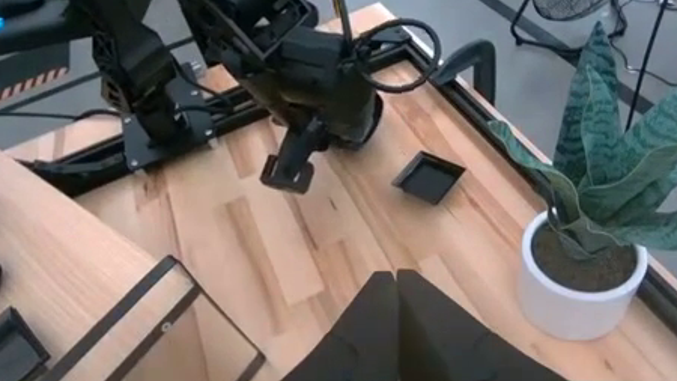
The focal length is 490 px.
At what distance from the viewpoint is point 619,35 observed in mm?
2002

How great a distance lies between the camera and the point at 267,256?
0.542m

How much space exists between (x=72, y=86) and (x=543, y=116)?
2.231 m

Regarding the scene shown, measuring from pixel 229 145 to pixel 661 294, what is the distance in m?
0.534

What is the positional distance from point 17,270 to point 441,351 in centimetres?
42.7

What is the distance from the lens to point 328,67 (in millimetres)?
392

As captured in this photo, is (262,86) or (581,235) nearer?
(581,235)

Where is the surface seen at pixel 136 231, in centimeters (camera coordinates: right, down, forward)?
(-25.1, 5.1, 60.9)

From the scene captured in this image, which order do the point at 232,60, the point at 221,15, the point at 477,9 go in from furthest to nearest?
1. the point at 477,9
2. the point at 232,60
3. the point at 221,15

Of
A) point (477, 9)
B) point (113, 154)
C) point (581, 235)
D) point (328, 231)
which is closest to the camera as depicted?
point (581, 235)

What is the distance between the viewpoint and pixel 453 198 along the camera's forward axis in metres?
0.544

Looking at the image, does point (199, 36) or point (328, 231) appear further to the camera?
point (328, 231)

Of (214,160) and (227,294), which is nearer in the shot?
(227,294)

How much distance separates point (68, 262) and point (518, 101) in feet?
5.909

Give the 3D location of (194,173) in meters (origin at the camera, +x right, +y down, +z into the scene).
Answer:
(-0.192, -0.022, 0.659)

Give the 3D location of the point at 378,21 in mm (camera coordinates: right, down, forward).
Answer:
(66, -279, 818)

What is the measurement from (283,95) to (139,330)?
227 mm

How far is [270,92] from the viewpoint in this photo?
0.449 metres

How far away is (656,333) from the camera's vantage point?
402mm

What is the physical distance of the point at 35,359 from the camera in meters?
0.321

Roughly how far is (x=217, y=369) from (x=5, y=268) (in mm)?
199

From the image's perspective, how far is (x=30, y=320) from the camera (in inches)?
14.11

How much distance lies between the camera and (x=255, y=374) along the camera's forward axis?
1.478 ft
